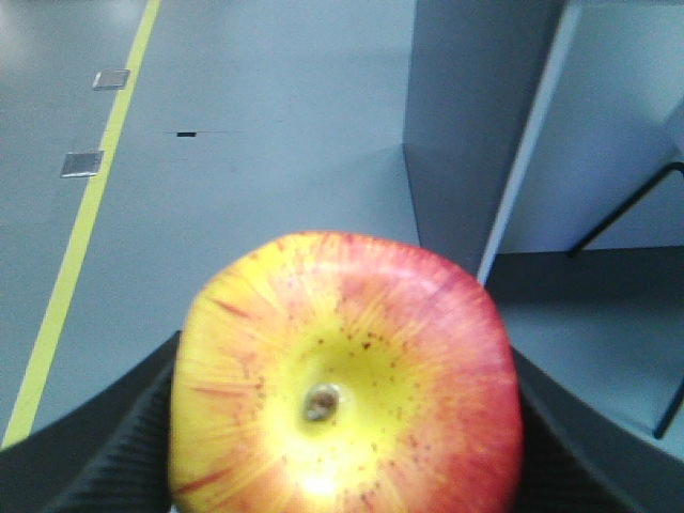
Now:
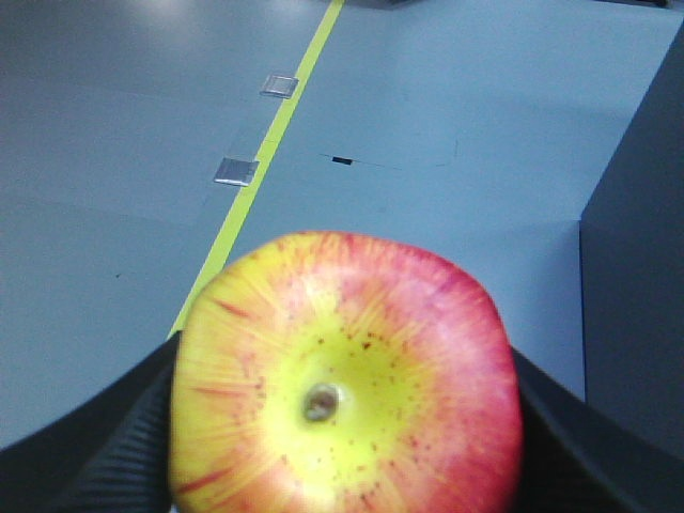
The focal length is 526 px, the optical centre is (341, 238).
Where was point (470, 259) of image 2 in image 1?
[317, 193]
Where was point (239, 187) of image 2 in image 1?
[88, 177]
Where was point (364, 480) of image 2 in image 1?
moved
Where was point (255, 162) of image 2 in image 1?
[101, 152]
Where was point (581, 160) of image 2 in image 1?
[398, 95]
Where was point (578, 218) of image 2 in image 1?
[401, 141]
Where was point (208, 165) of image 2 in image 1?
[52, 163]
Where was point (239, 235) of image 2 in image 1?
[97, 220]
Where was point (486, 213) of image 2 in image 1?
[325, 153]
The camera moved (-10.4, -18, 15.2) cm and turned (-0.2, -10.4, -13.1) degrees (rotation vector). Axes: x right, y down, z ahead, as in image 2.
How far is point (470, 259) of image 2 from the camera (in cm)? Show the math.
Same point in image 1: (317, 193)
Lens distortion: small
Without the rotation = (317, 193) rotated by (0.2, 10.4, 13.1) degrees = (423, 197)
Parallax in y = 197 - 259 = -62 px
Pixels from centre = 197 - 238 = -41 px
Depth = (focal length × move down - pixels from centre × move ahead) / parallax = (526 × (-18) - (-41) × 15.2) / (-62) = (-9468 - (-623.2)) / (-62) = -8844.8 / (-62) = 142.7 cm
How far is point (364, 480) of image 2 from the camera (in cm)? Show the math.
Same point in image 1: it moved, so can't triangulate
Depth by eye ≈ 9.2 cm
